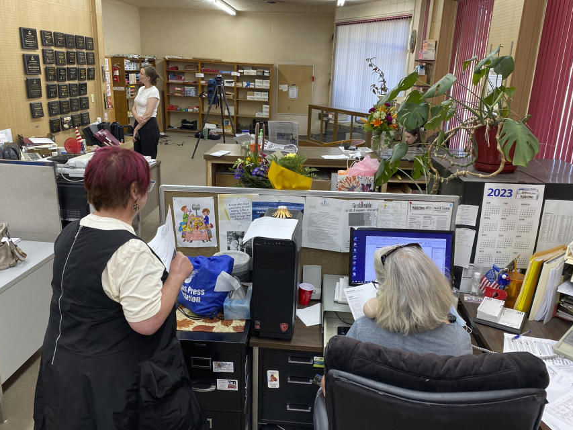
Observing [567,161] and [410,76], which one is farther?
[567,161]

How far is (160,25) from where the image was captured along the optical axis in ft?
34.3

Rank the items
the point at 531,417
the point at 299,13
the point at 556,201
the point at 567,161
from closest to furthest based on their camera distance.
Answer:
1. the point at 531,417
2. the point at 556,201
3. the point at 567,161
4. the point at 299,13

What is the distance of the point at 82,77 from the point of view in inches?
232

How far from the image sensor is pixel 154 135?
18.3 ft

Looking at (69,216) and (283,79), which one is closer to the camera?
(69,216)

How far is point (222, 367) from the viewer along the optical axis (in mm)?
1768

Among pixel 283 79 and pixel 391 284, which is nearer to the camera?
pixel 391 284

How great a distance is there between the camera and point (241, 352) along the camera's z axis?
1740mm

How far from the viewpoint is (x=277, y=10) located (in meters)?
9.84

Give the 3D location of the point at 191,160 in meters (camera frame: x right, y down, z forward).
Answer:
(-1.71, -0.97, 7.92)

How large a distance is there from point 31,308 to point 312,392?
1.68 metres

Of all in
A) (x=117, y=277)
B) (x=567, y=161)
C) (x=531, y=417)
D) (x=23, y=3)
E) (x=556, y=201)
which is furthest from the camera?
(x=23, y=3)

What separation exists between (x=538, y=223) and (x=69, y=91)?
549 centimetres

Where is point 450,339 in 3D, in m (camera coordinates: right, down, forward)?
(0.50, 0.38, 1.36)

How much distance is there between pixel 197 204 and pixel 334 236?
0.67m

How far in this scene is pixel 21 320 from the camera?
94.5 inches

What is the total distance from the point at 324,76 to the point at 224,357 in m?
9.35

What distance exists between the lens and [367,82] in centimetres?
821

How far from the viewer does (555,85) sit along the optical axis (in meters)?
3.15

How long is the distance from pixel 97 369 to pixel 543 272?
1.75m

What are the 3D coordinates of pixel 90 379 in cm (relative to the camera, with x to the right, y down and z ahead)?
(-59, 49, 131)

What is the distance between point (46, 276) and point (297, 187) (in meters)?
1.63
